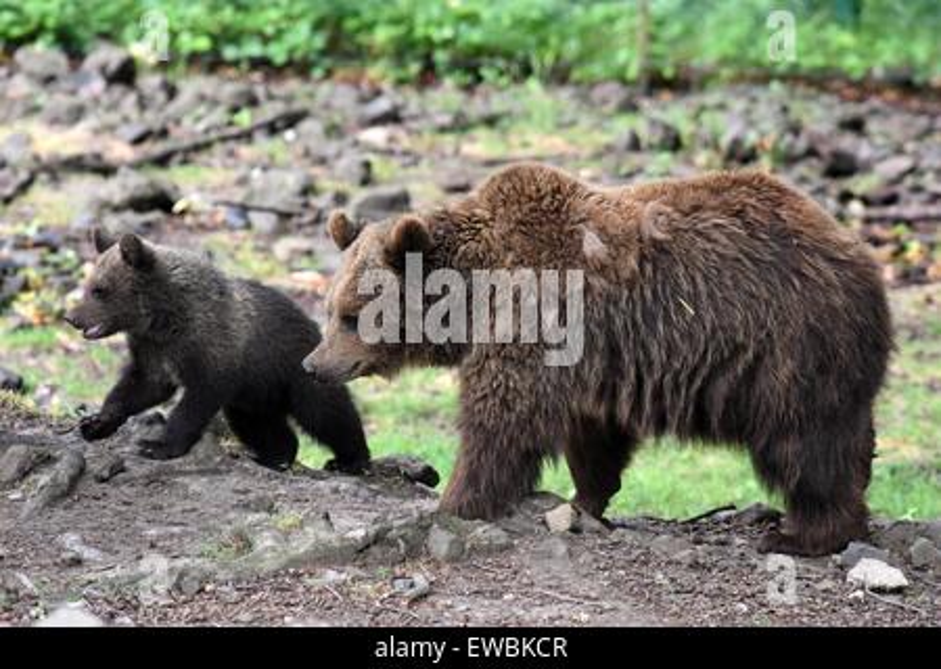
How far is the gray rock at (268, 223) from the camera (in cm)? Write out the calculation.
Opposite edges: (249, 221), (286, 222)
True size ≈ 34.6 cm
Apparent size = √((286 - 249)² + (222 - 221)²) = 37 px
Focal length ≈ 1700 px
Depth = focal length · true size / apparent size = 1700 · 34.6 / 37 = 1589.7 cm
